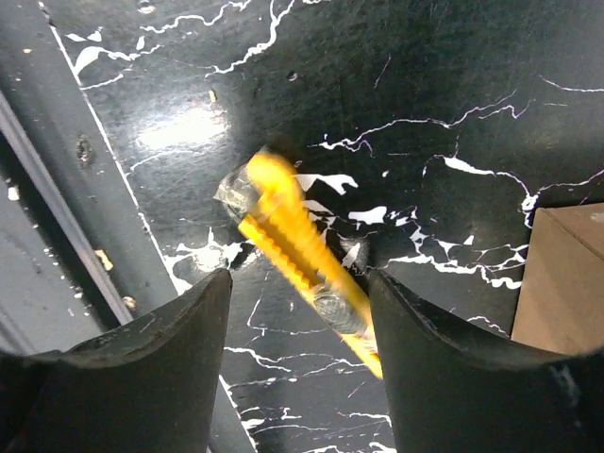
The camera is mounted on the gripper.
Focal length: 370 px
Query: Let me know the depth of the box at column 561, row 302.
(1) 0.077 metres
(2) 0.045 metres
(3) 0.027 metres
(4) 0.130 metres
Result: 4
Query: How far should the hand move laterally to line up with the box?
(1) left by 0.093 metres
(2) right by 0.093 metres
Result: 2
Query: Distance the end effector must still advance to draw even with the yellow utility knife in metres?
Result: 0.009 metres
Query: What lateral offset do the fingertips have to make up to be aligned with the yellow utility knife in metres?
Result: left by 0.013 metres
